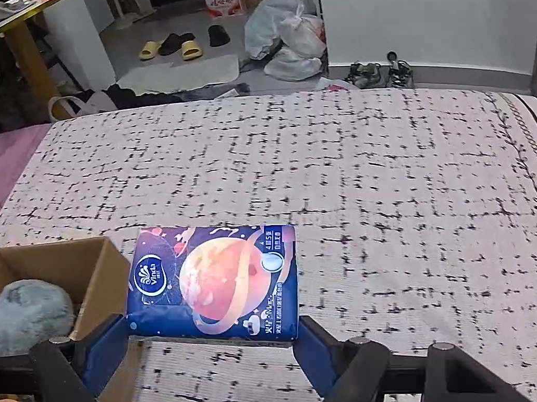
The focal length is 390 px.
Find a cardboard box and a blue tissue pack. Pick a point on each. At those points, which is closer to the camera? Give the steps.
Cardboard box: pixel (75, 269), depth ≈ 35.2 cm
Blue tissue pack: pixel (206, 283), depth ≈ 13.6 cm
Depths: 13.6 < 35.2
Closer: blue tissue pack
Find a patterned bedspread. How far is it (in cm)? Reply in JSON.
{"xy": [452, 217], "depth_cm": 35.8}
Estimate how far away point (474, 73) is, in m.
1.18
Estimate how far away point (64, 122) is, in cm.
75.1
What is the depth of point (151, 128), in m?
0.63
